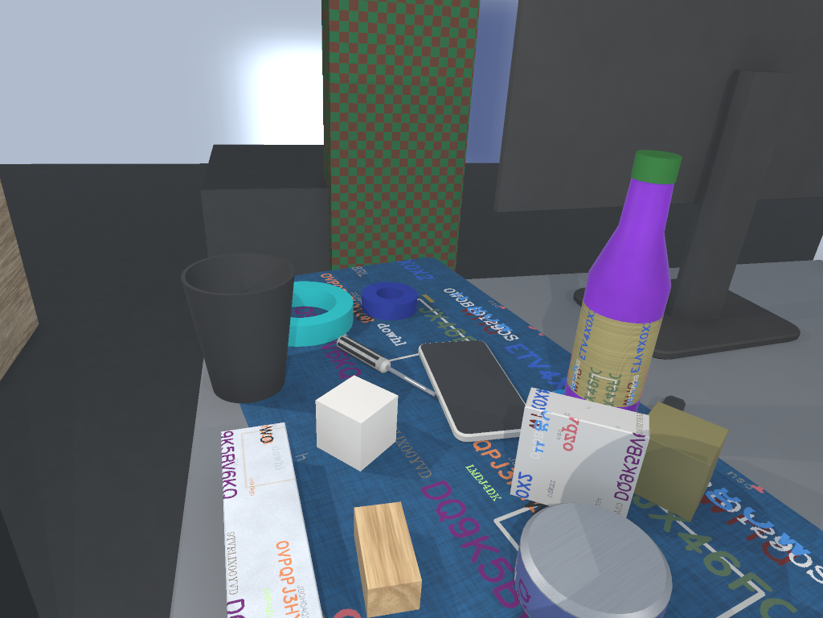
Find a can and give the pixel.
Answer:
(589,566)

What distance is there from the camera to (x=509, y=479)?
42.9 centimetres

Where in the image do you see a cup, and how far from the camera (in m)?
(242,322), 0.452 m

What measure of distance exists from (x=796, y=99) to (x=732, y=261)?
0.586 feet

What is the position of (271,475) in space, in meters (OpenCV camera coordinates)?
(-0.091, 0.107, 0.369)

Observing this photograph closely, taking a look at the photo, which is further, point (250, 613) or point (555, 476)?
point (555, 476)

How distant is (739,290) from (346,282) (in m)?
0.536

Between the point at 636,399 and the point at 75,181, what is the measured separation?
14.402 feet

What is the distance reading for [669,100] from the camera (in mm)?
558

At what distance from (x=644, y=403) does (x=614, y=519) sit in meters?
0.203

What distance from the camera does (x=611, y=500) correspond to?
386mm

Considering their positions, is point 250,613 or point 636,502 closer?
point 250,613

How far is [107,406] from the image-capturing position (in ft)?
5.652

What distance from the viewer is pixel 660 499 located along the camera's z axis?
0.410 meters

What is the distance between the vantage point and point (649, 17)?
0.514 m

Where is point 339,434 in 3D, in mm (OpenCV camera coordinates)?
(-54, 94, 428)

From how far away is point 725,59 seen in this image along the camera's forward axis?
55.8 centimetres

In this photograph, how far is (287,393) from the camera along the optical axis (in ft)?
1.687

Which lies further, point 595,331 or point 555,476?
point 595,331
